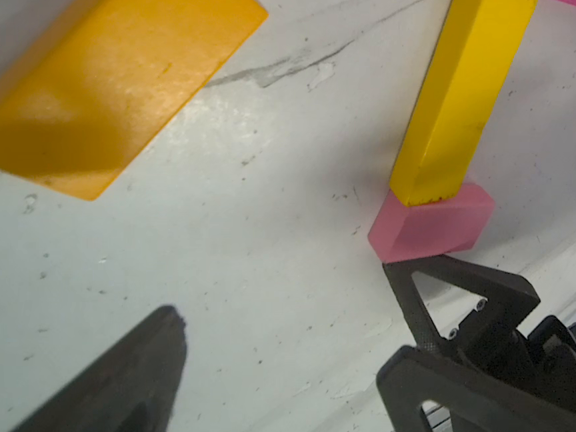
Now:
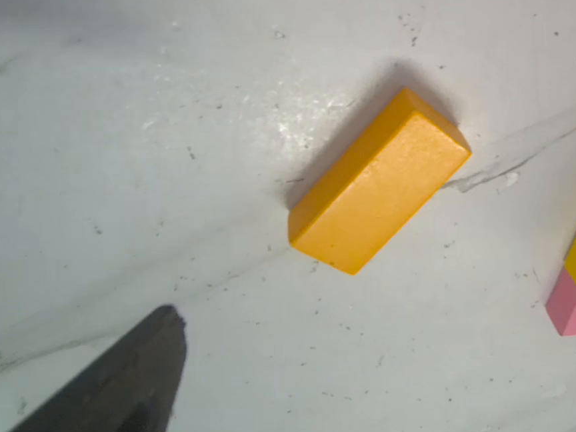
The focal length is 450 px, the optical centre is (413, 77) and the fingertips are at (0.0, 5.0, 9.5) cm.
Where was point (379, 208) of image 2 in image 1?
[122, 94]
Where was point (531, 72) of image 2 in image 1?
out of view
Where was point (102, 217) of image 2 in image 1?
out of view
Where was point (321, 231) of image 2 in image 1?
[15, 127]
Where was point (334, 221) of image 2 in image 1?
[40, 111]
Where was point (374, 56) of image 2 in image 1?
out of view
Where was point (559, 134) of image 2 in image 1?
[379, 16]
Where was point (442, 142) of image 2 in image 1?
out of view
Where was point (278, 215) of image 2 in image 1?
out of view
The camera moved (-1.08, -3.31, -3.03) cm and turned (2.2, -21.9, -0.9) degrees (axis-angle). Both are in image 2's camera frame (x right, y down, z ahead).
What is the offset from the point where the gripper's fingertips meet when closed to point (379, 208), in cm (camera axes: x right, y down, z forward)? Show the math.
In image 1: (122, 94)
Lens distortion: small, but non-square pixels can throw off triangulation
Depth: about 14.6 cm
Right of the camera: about -1.1 cm
Down from the camera: about 4.0 cm
Offset = (right, down, depth) - fingertips = (-1.1, 4.0, 14.6) - (0.0, 5.0, 9.5) = (-1.1, -1.0, 5.1) cm
Would closing now pinch that exact spot? no
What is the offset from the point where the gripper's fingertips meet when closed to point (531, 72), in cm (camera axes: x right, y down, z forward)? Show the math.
In image 1: out of view, so can't triangulate
Depth: about 15.6 cm
Right of the camera = (x - centre x) * depth / focal length = (531 - 413) * 15.6 / 450 = 4.1 cm
Down from the camera = (y - centre y) * depth / focal length = (72 - 77) * 15.6 / 450 = -0.2 cm
Offset = (right, down, depth) - fingertips = (4.1, -0.2, 15.6) - (0.0, 5.0, 9.5) = (4.1, -5.2, 6.1) cm
Would closing now pinch that exact spot? no
